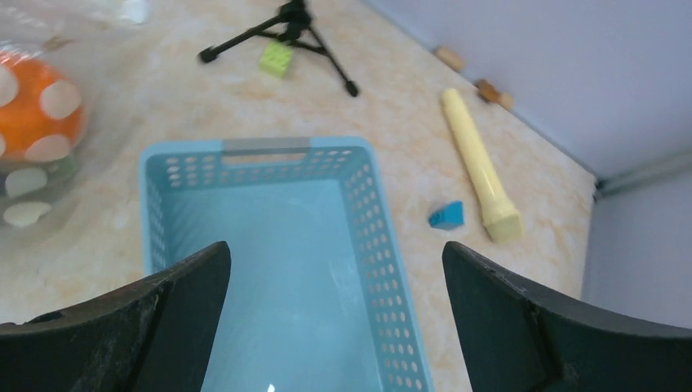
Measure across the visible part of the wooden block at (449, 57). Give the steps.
Real size ~ 5.6 cm
Endpoints: (436, 48), (463, 68)
Size in pixels = sqrt((463 - 436)**2 + (68 - 48)**2) = 34 px
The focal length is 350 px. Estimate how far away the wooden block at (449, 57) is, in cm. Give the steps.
Depth = focal length * real size / size in pixels = 350 * 5.6 / 34 = 57.6 cm
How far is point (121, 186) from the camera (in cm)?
34.2
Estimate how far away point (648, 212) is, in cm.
56.3
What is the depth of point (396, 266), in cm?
33.3
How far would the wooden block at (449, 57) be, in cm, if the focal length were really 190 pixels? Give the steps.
Depth = focal length * real size / size in pixels = 190 * 5.6 / 34 = 31.3 cm
